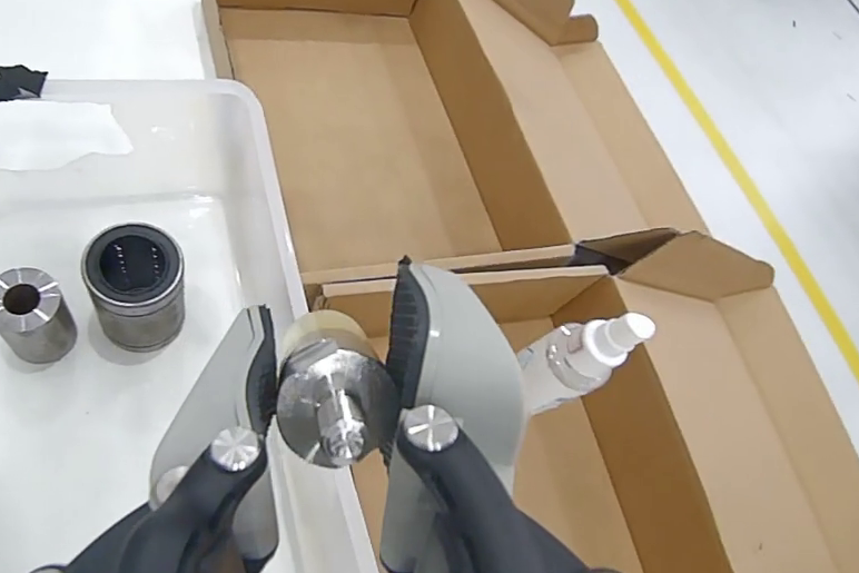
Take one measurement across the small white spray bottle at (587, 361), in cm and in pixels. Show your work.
Actual size: about 3.7 cm
Edge pixels: (574, 324), (597, 387)
Apparent size = sqrt((597 - 574)^2 + (387 - 324)^2) = 67 px
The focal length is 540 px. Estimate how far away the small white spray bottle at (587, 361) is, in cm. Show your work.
Distance = focal length * actual size / apparent size = 540 * 3.7 / 67 = 29.8 cm
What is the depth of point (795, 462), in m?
0.434
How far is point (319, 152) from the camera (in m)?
0.435
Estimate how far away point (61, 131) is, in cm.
30.8
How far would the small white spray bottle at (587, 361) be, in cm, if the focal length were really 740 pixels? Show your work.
Distance = focal length * actual size / apparent size = 740 * 3.7 / 67 = 40.9 cm
